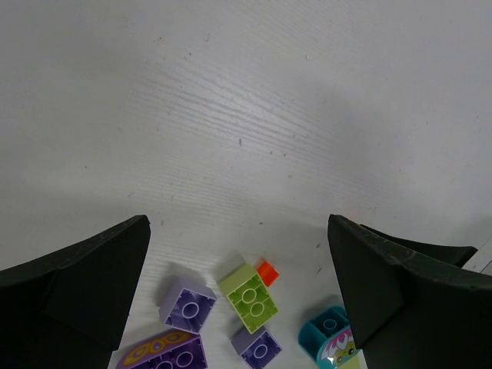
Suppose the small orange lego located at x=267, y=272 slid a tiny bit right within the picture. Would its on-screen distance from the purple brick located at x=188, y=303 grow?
Yes.

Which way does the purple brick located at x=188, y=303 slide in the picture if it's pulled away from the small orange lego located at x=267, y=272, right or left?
Left.

